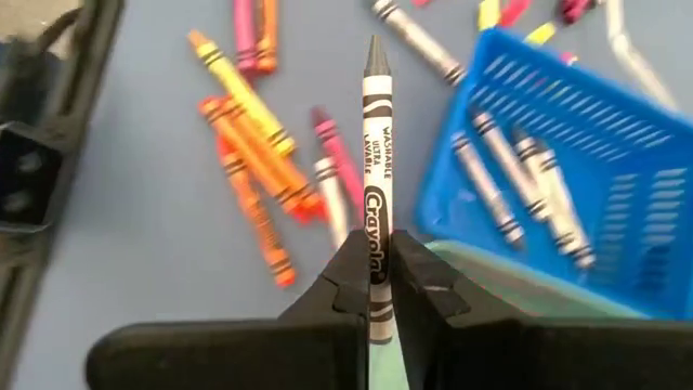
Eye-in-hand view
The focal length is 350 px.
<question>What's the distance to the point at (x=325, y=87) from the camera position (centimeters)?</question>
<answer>It's 21.9 centimeters away.</answer>
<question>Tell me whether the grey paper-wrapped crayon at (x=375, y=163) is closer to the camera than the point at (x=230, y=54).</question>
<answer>yep</answer>
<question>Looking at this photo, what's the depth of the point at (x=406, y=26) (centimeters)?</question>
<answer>22.6 centimeters.</answer>
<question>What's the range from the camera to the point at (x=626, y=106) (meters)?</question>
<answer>Roughly 0.195 meters.</answer>
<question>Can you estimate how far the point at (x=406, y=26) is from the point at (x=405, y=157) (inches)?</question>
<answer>Best guess: 3.4 inches.</answer>
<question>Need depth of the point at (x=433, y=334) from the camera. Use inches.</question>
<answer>I'd estimate 2.6 inches.</answer>
